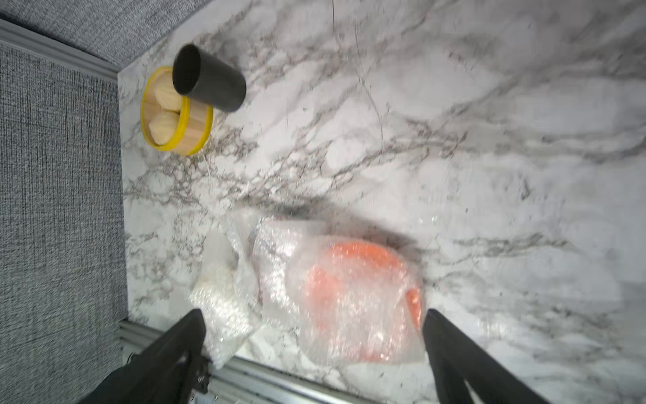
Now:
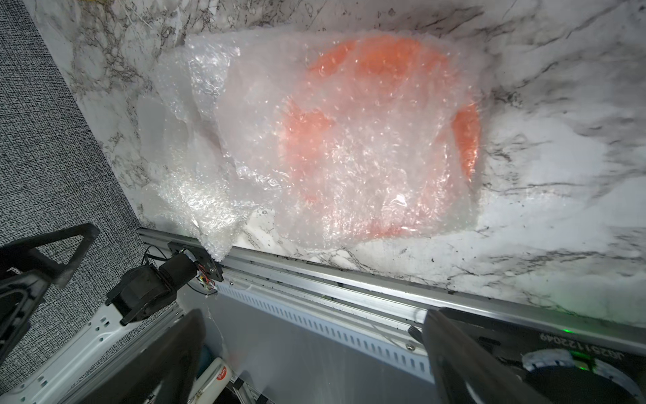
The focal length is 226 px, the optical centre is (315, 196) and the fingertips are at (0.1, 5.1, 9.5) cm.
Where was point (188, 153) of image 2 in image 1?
[232, 273]
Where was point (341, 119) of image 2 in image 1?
[346, 281]
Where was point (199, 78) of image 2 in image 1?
[264, 237]
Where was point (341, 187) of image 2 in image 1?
[344, 322]
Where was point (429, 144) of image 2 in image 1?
[394, 305]
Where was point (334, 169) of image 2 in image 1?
[342, 310]
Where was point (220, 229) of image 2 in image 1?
[234, 337]
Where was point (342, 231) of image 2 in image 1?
[340, 353]
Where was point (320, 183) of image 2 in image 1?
[332, 317]
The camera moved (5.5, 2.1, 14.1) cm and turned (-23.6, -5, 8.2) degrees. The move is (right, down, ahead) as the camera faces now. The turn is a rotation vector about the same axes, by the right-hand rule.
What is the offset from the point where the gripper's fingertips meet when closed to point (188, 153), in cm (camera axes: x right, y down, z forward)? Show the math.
Same point in image 1: (232, 273)
Lens distortion: small
Without the rotation = (232, 273) rotated by (23.6, 5, -8.2) degrees = (262, 185)
Shift in x = 262 - 188 = 74 px
Pixels from centre = 262 - 315 = -53 px
Depth = (focal length * move right - pixels from centre * move ahead) / shift = (226 * 5.5 - (-53) * 14.1) / 74 = (1243 - (-747.3)) / 74 = 1990.3 / 74 = 26.9 cm
Right of the camera ~ -15.0 cm
Down from the camera ~ -4.8 cm
Offset = (right, down, depth) - fingertips = (-15.0, -4.8, 26.9) - (0.1, 5.1, 9.5) = (-15.1, -9.9, 17.4) cm
Would closing now pinch that exact spot? no
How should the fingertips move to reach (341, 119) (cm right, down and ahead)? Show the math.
Same point in image 1: (346, 281)
Lens distortion: small, but non-square pixels can throw off triangulation
Estimated depth ~ 14.8 cm
Right of the camera ~ 1.7 cm
Down from the camera ~ -4.7 cm
Offset = (right, down, depth) - fingertips = (1.7, -4.7, 14.8) - (0.1, 5.1, 9.5) = (1.6, -9.8, 5.3) cm
Would closing now pinch that exact spot? no
